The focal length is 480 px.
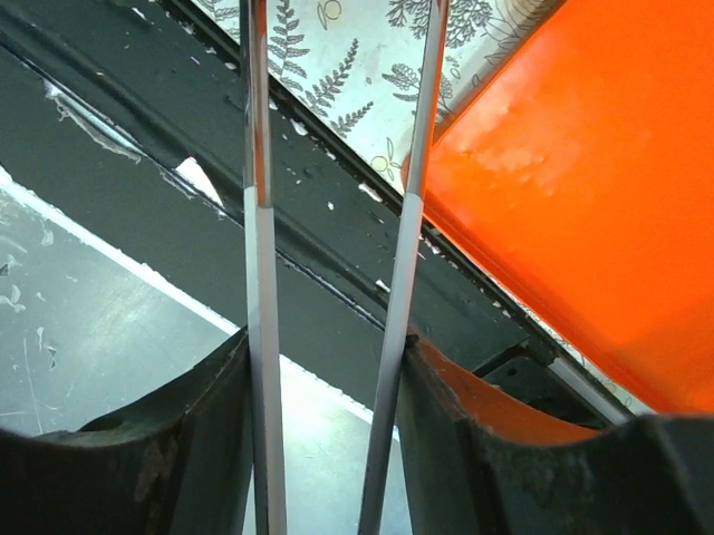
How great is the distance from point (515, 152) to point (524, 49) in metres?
0.05

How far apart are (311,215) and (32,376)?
0.22 m

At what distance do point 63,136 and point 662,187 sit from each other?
11.81 inches

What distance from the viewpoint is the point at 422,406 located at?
0.10m

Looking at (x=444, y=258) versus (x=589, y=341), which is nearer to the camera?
(x=444, y=258)

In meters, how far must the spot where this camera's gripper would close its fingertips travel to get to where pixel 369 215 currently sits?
0.12

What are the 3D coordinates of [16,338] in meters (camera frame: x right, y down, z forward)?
(-0.214, 0.045, 0.289)

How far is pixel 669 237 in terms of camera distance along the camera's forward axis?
27.3 centimetres

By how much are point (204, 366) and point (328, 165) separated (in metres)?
0.16

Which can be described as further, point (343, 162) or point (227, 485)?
point (343, 162)

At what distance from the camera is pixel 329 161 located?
0.24 m

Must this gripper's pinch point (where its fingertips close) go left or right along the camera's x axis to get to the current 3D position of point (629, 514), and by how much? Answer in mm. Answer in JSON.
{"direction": "right", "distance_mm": 31}

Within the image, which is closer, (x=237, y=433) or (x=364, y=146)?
(x=237, y=433)

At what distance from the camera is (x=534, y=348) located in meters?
0.32

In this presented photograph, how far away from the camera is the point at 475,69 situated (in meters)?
0.22

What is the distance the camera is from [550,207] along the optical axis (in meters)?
0.26

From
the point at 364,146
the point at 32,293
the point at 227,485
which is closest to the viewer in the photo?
the point at 227,485

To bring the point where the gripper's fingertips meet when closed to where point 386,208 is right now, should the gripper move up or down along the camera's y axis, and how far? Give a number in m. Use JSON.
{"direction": "up", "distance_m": 0.051}

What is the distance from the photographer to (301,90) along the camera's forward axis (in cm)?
22.2

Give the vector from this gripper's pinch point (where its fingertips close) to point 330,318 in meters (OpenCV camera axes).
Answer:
(-0.007, 0.011, 0.143)

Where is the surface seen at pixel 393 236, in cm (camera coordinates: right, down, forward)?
(1.9, -1.7, 26.7)

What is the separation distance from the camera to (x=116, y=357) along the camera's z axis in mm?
302

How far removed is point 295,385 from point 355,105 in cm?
18.8

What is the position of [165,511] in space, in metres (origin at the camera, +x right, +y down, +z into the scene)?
(-0.026, 0.033, 0.062)

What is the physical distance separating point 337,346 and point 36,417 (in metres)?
0.23

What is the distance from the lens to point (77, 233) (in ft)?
0.82

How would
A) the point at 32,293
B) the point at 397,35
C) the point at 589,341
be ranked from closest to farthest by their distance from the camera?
the point at 397,35
the point at 32,293
the point at 589,341
